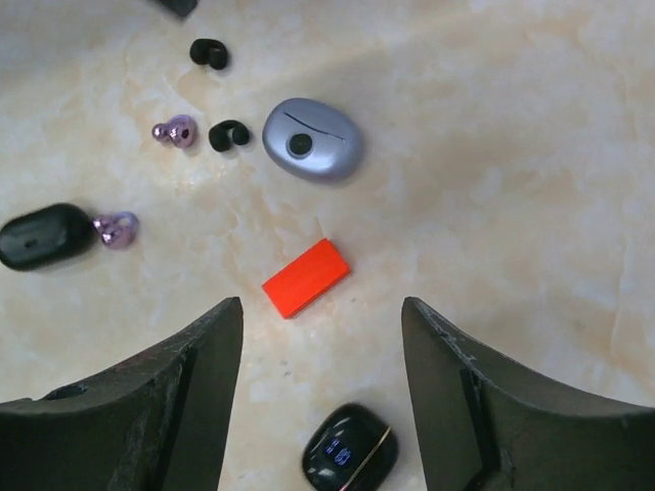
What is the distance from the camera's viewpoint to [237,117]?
1.016 feet

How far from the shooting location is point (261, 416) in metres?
0.271

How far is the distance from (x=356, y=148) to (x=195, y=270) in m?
0.132

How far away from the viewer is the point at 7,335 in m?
0.311

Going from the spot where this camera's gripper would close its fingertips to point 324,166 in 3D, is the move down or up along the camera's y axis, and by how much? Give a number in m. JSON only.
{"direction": "up", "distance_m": 0.069}

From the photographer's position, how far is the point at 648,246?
250mm

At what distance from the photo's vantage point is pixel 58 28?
351 mm

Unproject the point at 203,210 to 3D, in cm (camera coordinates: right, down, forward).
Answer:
(-8.4, -2.4, 30.2)

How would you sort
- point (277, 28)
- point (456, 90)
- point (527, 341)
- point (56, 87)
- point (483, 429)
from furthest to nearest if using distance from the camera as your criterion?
point (56, 87) → point (277, 28) → point (456, 90) → point (527, 341) → point (483, 429)

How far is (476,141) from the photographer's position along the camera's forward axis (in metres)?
0.278

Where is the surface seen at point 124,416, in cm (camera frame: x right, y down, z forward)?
(-2.9, 2.5, 6.4)

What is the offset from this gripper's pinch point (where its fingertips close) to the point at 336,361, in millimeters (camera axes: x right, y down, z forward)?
(7, 49, 120)

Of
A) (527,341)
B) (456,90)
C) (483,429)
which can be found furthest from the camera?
(456,90)

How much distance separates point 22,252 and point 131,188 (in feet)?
0.265

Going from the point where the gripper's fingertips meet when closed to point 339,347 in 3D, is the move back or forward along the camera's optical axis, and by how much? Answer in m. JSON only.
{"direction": "forward", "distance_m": 0.121}

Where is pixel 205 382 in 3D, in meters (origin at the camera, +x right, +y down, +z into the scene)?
(-0.029, 0.032, 0.104)

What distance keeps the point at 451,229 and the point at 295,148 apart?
0.108m

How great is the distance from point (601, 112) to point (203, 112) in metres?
0.261

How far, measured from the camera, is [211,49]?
31.4cm

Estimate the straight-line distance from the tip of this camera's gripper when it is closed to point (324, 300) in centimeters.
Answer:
12.8

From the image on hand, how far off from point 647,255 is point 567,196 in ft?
0.179

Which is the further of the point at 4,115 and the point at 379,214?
the point at 4,115

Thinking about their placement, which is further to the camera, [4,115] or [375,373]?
[4,115]

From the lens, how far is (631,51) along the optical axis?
271 mm

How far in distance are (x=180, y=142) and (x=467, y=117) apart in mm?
191

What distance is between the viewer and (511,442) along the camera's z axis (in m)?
0.062

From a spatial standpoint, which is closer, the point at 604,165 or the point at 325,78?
the point at 604,165
